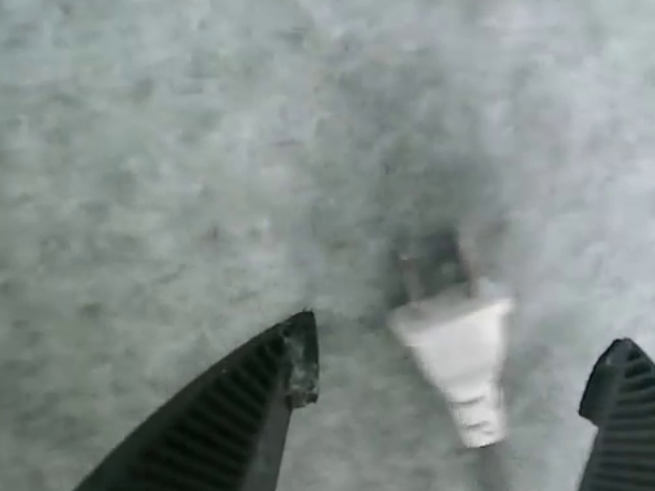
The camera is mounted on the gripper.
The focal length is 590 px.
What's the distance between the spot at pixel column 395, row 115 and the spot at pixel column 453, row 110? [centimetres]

roughly 1.1 centimetres

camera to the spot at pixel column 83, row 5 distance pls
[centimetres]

roughly 9.2 centimetres

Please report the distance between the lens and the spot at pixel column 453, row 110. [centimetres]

roughly 11.0 centimetres

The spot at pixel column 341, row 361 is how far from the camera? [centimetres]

roughly 12.7 centimetres

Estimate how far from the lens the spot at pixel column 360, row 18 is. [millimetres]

roughly 100 millimetres

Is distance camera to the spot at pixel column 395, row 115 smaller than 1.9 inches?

no

